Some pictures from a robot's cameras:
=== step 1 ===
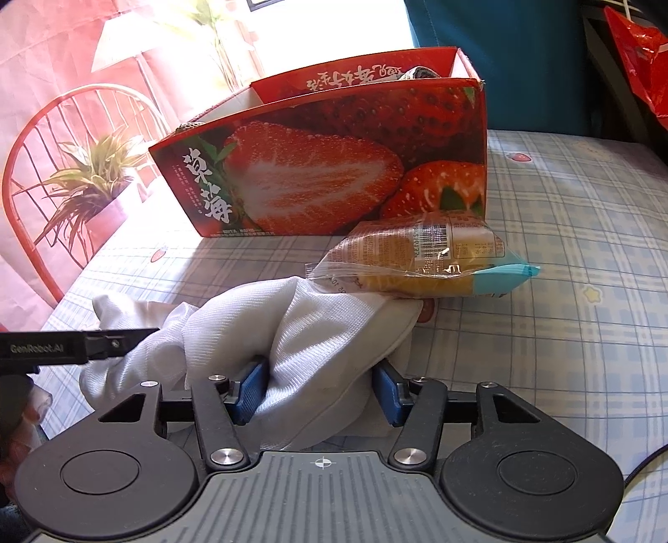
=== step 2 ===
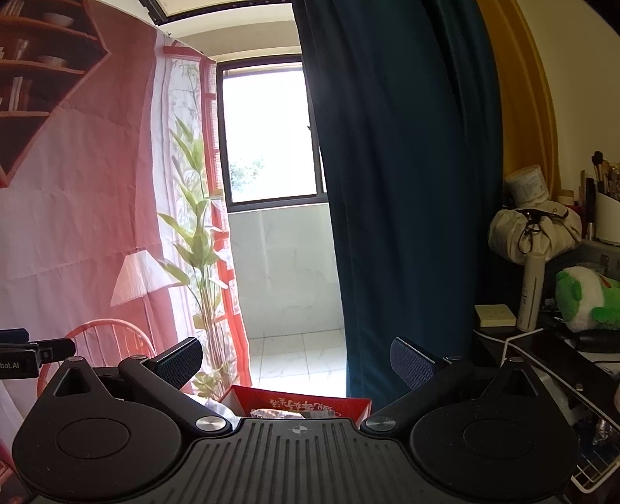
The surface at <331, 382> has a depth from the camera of 1580 mm.
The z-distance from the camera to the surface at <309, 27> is 443 mm.
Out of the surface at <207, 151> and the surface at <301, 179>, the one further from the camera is the surface at <301, 179>.
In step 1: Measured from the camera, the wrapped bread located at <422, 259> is 126 mm away.
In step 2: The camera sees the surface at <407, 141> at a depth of 424 mm.
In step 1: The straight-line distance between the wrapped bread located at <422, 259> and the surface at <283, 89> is 393 mm.
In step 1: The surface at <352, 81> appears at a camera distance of 344 mm.
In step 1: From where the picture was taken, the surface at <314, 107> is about 186 mm away.
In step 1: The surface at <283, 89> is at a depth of 383 mm.
